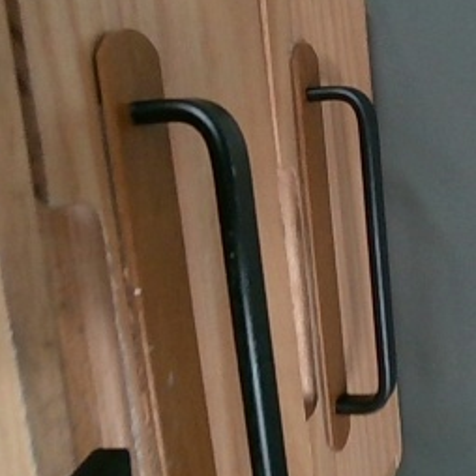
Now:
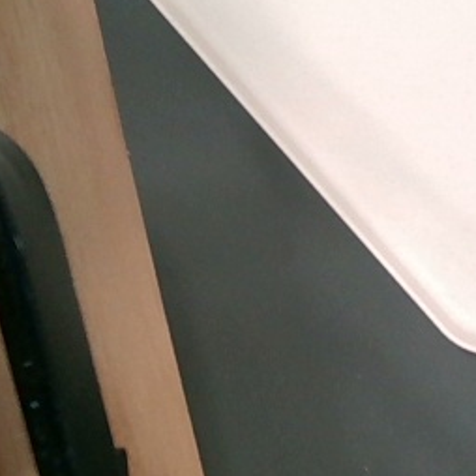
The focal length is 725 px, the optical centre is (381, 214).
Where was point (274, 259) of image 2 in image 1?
out of view
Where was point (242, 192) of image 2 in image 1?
out of view
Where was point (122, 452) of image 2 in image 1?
on the gripper
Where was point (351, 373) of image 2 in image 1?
out of view
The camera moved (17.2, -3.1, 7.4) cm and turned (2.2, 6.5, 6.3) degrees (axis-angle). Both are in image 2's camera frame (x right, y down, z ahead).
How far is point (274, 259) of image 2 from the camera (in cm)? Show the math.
Same point in image 1: out of view, so can't triangulate
Depth by eye ≈ 39.6 cm
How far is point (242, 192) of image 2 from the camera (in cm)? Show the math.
Same point in image 1: out of view, so can't triangulate
Depth by eye ≈ 39.2 cm
